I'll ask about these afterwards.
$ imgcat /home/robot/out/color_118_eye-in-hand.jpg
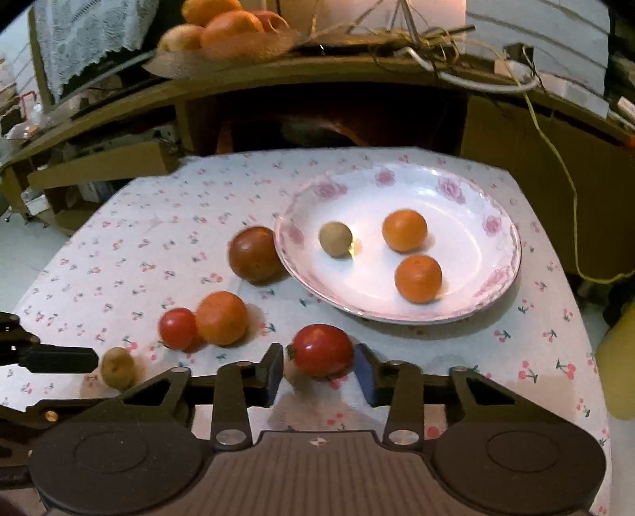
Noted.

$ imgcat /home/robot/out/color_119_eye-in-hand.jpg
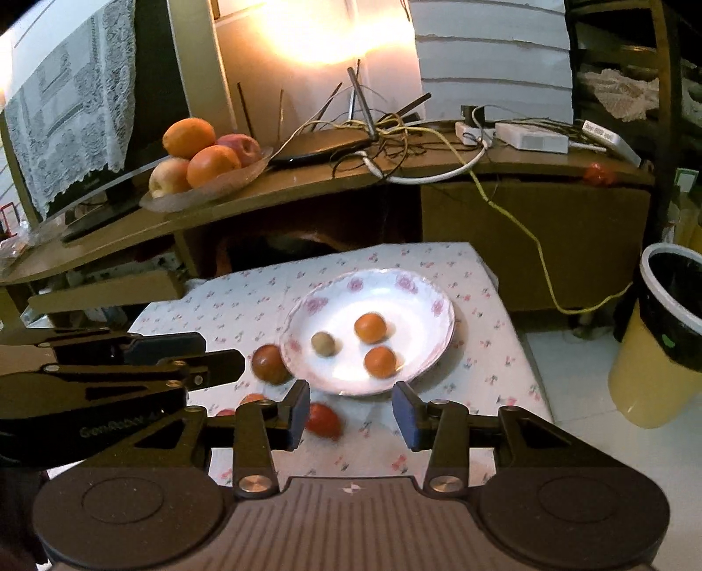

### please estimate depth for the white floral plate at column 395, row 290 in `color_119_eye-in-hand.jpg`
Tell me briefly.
It's 15.1 inches away.

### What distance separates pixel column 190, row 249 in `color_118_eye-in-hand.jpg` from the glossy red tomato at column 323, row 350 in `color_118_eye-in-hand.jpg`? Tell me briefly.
Around 7.1 inches.

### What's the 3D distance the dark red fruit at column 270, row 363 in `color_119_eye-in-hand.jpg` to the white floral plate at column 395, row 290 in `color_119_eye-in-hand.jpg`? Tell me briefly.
I'd say 6.6 inches.

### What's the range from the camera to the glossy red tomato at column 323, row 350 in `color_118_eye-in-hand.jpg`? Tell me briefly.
Close to 5.4 inches.

